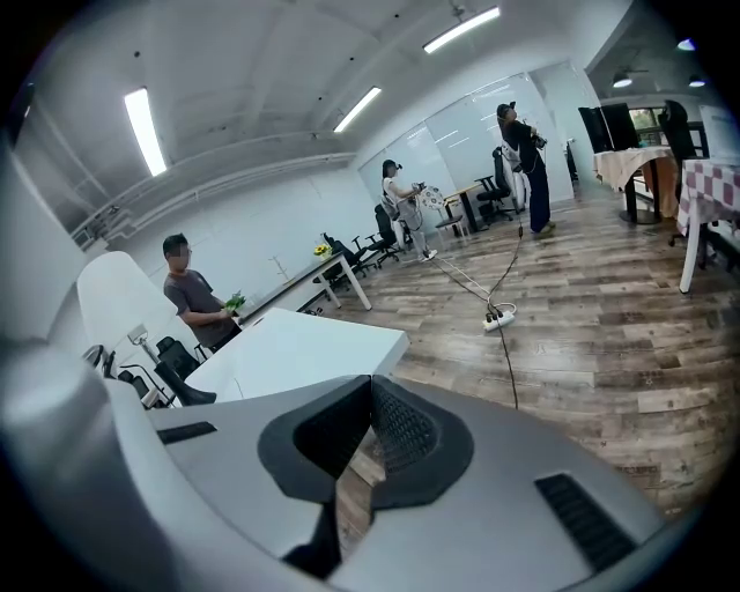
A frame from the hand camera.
What's the depth of the table located at (289,354) in this frame in meters? Just the number. 0.30
How far does pixel (424,320) lie from the point of view of this shot in meters? Just the number. 1.39
Compute the norm of the vector from pixel (424,320) to the table located at (289,354). Measure in meters. Just the number. 1.24
How much further away from here is pixel (405,303) than pixel (497,378) in meters? Just the number. 1.06
